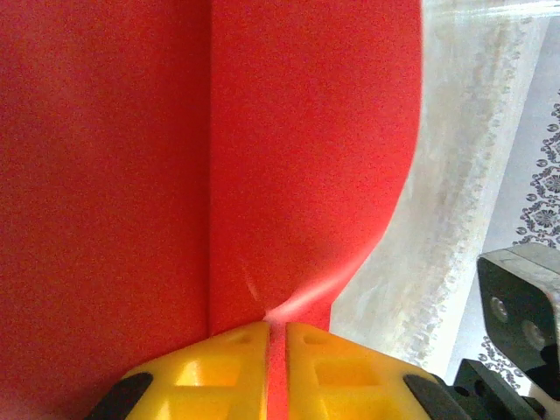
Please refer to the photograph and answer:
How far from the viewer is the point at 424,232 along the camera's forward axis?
0.226 meters

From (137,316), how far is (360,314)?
0.417ft

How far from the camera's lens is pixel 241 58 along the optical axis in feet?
0.229

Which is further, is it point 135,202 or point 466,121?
point 466,121

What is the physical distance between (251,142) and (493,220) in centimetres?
65.6

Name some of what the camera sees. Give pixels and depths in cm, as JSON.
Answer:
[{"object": "pale bench", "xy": [437, 220], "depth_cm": 24.8}, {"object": "red paper", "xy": [306, 157], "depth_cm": 9.2}]

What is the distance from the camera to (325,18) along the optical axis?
0.281 ft

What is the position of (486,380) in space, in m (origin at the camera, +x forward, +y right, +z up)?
(0.147, 0.092, -0.072)

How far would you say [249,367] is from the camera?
0.066 m

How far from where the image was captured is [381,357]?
0.070 meters

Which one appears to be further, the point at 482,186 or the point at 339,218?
the point at 482,186

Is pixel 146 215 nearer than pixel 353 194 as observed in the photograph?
Yes

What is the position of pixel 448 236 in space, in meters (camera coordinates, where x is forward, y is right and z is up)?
(0.295, 0.150, -0.020)

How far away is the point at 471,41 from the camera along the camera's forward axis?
20.3cm

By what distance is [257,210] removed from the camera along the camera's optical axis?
0.271ft

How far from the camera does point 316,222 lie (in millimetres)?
101

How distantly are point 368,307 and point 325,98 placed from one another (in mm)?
117

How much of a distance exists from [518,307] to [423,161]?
91mm
